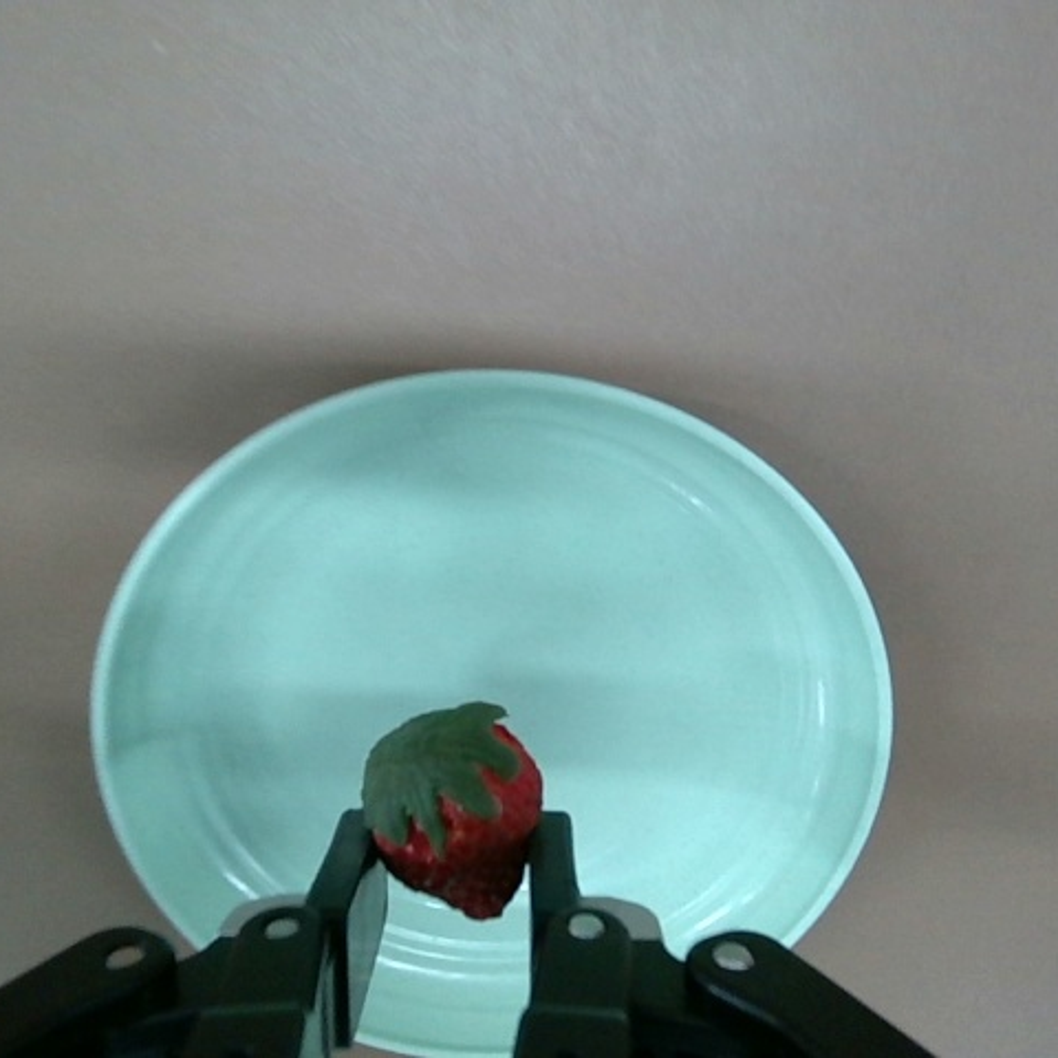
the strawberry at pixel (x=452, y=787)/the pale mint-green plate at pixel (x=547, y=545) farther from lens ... the pale mint-green plate
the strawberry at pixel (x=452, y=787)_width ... 2.9 cm
